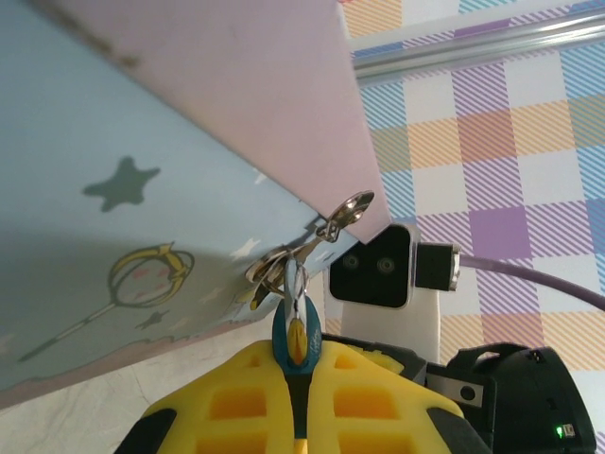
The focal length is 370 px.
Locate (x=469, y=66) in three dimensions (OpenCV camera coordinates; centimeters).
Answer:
(31.7, -29.7, 67.7)

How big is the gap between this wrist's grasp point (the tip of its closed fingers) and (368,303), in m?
0.102

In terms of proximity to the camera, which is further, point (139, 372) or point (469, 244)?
point (469, 244)

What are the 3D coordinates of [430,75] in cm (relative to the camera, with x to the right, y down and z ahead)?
(25.2, -28.9, 69.6)

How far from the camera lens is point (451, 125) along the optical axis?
2.207 feet

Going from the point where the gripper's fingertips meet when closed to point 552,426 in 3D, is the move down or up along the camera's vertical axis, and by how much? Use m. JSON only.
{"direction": "down", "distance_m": 0.068}

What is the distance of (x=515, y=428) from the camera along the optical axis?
19.8 cm

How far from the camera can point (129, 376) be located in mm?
183

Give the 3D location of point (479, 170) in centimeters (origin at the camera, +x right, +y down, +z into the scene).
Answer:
(32.0, -10.1, 64.7)

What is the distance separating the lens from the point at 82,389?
0.156 meters

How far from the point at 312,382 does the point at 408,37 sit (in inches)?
28.08

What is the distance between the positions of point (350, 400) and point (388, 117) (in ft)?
2.307

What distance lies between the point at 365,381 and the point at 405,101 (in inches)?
28.10

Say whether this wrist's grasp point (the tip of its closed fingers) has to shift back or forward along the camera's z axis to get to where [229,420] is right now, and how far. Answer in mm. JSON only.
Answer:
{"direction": "back", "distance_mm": 33}

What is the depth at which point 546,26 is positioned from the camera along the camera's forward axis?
617 millimetres

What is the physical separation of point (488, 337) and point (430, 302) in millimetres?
503

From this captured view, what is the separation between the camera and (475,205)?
64.0 centimetres

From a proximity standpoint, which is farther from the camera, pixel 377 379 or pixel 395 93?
pixel 395 93

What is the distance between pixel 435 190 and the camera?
664 mm

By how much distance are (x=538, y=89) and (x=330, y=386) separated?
753 mm

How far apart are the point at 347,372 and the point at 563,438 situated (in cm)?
18.6

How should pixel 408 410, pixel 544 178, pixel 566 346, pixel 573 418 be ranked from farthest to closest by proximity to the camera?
pixel 544 178 → pixel 566 346 → pixel 573 418 → pixel 408 410

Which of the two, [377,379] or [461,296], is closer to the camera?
[377,379]

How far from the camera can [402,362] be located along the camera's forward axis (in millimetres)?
153

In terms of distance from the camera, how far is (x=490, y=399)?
0.523 feet

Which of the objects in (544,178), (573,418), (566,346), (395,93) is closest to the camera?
(573,418)

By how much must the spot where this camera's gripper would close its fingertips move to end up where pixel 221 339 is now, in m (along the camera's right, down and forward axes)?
(-0.057, 0.048, 0.184)
